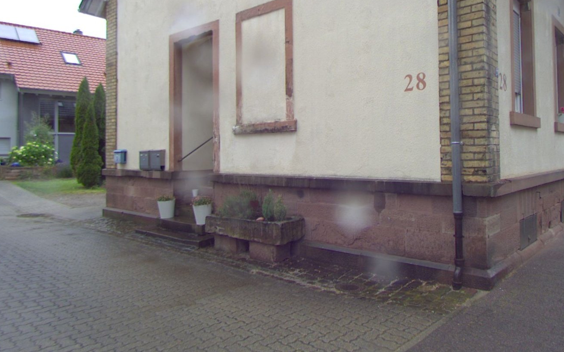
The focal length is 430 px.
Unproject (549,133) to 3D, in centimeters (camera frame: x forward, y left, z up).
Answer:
(682, -439, 67)

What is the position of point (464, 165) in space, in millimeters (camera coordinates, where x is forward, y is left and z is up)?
(4750, -2058, 121)

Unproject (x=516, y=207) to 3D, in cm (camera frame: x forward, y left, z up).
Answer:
(535, -298, -38)

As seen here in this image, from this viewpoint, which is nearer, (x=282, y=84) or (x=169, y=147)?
(x=282, y=84)

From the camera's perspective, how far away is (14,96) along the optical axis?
25846 millimetres

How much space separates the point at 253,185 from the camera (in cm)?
714

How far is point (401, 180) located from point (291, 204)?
6.35 ft

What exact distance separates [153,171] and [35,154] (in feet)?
54.1

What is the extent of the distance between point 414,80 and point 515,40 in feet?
5.45

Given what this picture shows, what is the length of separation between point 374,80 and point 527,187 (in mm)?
2543

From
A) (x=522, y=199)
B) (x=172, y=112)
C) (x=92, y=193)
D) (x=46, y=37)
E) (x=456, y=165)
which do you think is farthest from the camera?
(x=46, y=37)

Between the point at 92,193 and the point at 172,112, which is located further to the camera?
the point at 92,193

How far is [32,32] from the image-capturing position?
29.6 meters

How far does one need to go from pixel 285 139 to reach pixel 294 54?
1271 millimetres

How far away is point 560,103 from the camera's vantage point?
836cm

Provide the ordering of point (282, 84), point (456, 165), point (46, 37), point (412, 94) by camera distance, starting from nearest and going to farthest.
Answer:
1. point (456, 165)
2. point (412, 94)
3. point (282, 84)
4. point (46, 37)

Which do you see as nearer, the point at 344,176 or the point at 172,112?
the point at 344,176

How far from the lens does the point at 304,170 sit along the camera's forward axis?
21.1 feet

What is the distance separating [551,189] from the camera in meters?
6.75

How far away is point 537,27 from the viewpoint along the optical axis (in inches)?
251

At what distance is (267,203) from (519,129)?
3668mm

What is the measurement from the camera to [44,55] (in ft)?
92.0

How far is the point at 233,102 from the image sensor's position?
24.6 feet
